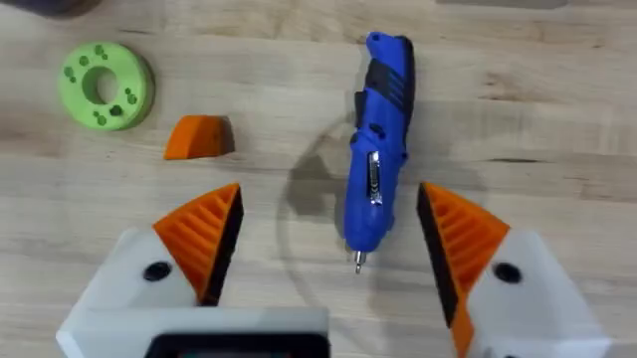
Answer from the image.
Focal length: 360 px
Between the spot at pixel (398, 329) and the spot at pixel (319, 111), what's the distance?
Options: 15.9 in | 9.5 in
9.5 in
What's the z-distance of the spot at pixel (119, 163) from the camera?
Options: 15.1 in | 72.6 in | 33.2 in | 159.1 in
15.1 in
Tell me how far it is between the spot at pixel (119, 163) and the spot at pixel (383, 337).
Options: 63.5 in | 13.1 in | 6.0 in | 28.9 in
13.1 in
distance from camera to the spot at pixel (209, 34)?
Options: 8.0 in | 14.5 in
14.5 in
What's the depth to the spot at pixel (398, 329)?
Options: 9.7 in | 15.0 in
15.0 in
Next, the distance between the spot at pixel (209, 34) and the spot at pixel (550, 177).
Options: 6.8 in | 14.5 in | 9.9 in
14.5 in
